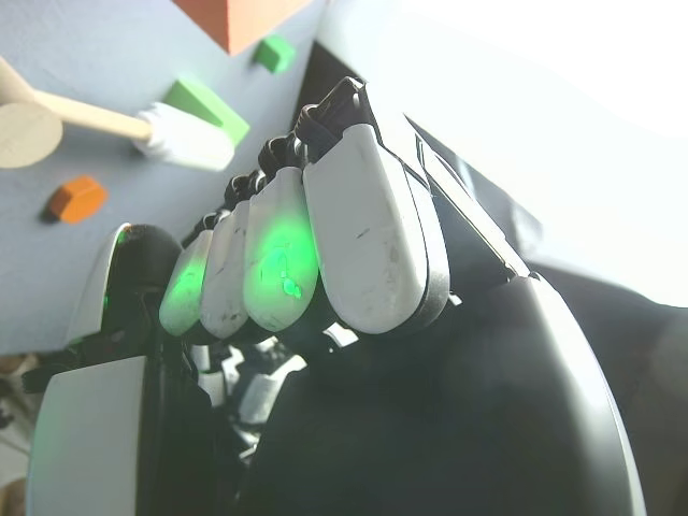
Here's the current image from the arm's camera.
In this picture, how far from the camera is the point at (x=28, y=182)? ~295 mm
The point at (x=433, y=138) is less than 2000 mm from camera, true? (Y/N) Y
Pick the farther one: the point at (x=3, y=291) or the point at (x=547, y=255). the point at (x=547, y=255)
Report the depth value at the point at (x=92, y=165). ~351 mm
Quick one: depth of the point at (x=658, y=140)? ~554 mm
